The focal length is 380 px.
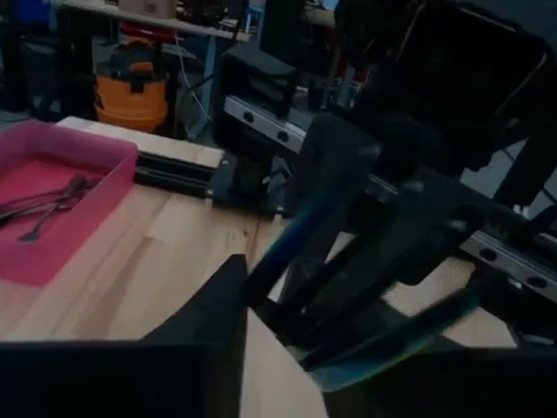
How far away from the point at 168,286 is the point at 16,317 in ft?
0.492

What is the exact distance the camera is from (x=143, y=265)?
43.4cm

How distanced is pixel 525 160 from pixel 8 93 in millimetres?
2946

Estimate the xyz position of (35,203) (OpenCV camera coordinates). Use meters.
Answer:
(-0.323, -0.007, 0.474)

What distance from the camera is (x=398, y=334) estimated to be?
65 mm

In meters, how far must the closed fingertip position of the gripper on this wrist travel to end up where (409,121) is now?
0.098

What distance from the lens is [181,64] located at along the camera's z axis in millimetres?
2766

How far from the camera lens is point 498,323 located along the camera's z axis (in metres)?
0.492

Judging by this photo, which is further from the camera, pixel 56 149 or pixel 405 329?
pixel 56 149

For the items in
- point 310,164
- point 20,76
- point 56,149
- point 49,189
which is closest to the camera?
point 310,164

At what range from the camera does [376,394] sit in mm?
65

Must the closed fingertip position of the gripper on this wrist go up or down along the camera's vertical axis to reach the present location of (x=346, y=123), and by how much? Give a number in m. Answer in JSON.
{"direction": "up", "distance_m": 0.054}

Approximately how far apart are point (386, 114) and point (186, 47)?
10.123 feet

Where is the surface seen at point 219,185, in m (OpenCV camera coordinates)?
(-0.091, -0.037, 0.576)

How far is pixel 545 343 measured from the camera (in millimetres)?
168

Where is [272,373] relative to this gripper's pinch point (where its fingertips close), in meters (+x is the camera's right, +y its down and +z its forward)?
(-0.008, 0.137, 0.247)

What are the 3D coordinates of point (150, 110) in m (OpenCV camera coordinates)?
(-0.817, -0.624, 2.336)

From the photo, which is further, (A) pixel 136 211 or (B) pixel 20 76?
(B) pixel 20 76

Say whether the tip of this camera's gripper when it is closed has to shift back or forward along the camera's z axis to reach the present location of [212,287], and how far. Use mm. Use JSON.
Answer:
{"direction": "back", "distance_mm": 29}

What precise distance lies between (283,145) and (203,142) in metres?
2.464

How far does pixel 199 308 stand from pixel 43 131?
600 mm

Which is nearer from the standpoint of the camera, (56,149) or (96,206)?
(96,206)

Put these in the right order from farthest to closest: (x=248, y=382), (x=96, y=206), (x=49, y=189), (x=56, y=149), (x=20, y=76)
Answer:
(x=20, y=76), (x=56, y=149), (x=49, y=189), (x=96, y=206), (x=248, y=382)

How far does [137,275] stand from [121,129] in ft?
1.348

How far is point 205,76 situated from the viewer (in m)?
2.768

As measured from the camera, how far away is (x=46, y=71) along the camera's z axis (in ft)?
7.483

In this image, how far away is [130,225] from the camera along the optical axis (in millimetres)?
489
